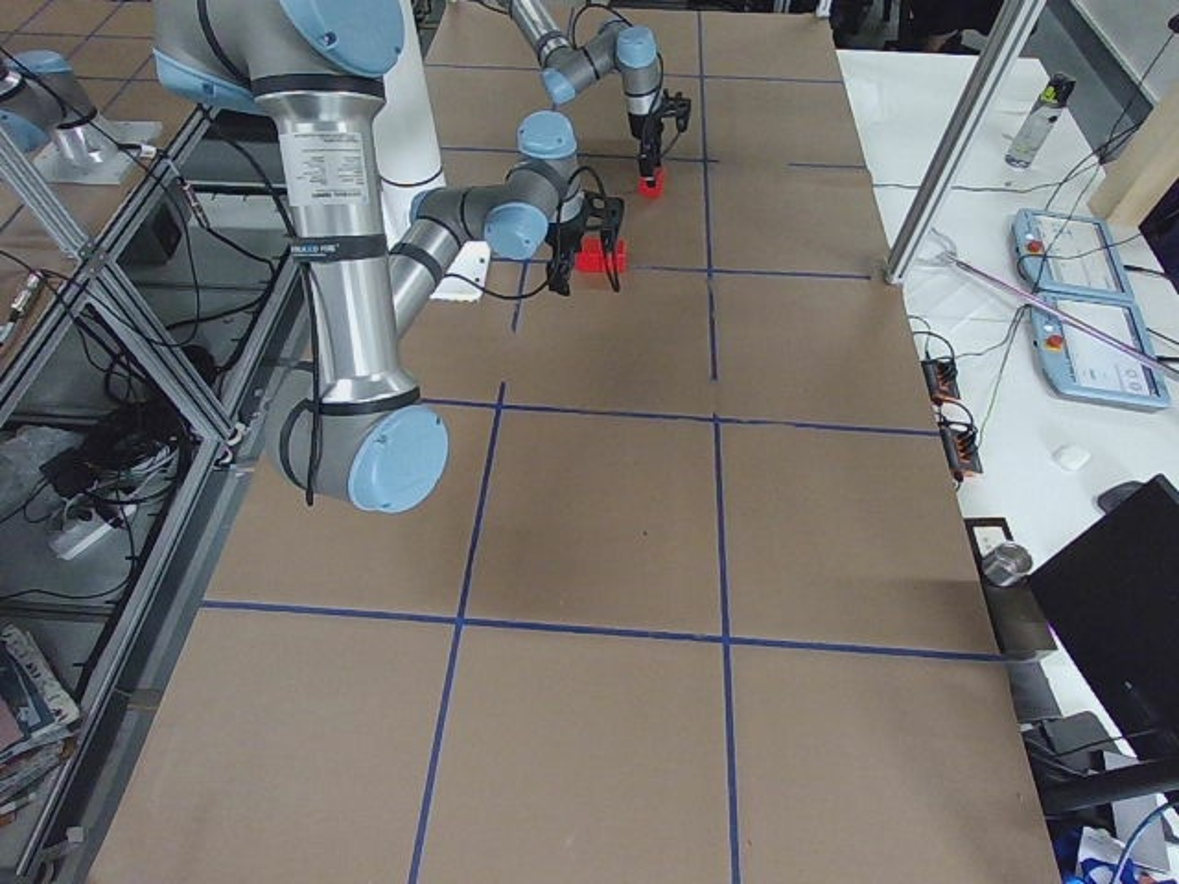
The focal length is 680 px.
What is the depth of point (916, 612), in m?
1.03
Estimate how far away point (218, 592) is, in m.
1.05
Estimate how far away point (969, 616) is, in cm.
102.9
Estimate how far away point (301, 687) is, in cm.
96.8
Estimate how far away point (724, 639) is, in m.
1.00
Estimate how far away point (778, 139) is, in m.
1.76
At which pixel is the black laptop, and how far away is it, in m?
(1109, 592), 0.857 m
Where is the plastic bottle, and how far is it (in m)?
(1054, 98), 1.723 m
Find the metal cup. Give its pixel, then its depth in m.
(1003, 562), 1.086 m
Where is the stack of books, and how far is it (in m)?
(39, 719), 1.532 m
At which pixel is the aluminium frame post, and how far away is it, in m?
(1008, 41), 1.030 m
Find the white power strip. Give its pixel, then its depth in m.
(81, 536), 1.882 m
